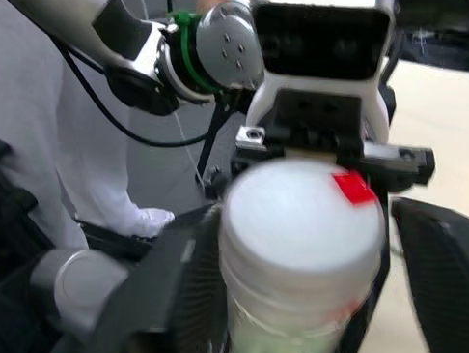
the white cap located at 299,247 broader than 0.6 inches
yes
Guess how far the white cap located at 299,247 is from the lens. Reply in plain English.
Looking through the camera, the white cap located at 299,247 is about 8.3 centimetres away.
